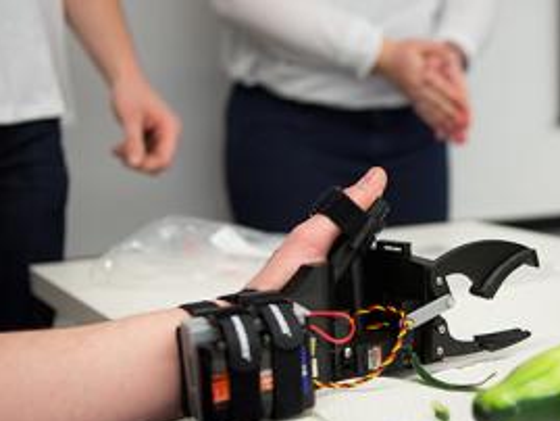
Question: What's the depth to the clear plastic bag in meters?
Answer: around 1.88 meters

